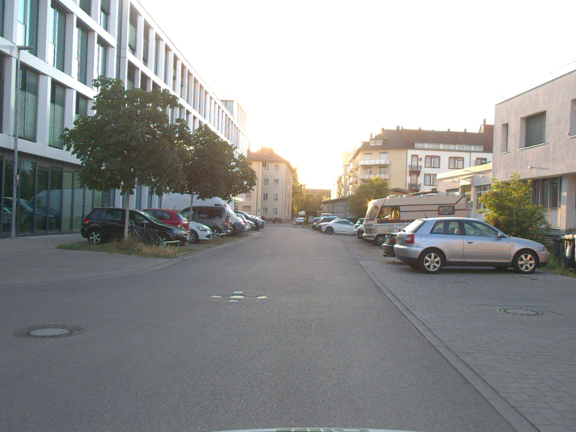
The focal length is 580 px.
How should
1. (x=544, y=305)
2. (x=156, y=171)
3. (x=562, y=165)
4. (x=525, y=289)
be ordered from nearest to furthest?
(x=544, y=305), (x=525, y=289), (x=156, y=171), (x=562, y=165)

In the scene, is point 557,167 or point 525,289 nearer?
point 525,289

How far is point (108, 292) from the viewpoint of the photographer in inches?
431

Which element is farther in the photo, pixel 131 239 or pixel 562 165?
pixel 562 165

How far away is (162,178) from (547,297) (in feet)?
42.8

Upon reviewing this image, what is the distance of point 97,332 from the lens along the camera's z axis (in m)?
7.23

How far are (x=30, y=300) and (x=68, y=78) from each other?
66.9 feet

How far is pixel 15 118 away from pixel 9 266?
1029cm

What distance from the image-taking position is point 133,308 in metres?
8.97

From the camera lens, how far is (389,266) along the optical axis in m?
16.3

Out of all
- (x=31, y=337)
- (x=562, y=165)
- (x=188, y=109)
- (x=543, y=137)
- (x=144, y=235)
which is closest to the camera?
(x=31, y=337)

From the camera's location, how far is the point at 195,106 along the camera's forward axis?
5720 centimetres

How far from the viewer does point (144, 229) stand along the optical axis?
69.9 ft

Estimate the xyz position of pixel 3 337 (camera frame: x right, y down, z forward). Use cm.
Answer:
(-335, 136, 687)

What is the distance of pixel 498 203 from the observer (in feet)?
70.4

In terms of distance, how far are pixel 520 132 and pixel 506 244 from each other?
2112 cm

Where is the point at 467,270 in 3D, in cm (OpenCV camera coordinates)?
(483, 140, 1566)

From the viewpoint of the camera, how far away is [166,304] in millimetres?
9626

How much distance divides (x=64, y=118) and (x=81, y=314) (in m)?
21.6

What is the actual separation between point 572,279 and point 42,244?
16.9 m

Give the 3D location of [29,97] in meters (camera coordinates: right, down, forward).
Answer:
(-10.86, -4.74, 24.46)

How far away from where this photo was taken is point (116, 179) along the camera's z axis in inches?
820

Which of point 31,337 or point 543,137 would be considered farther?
point 543,137
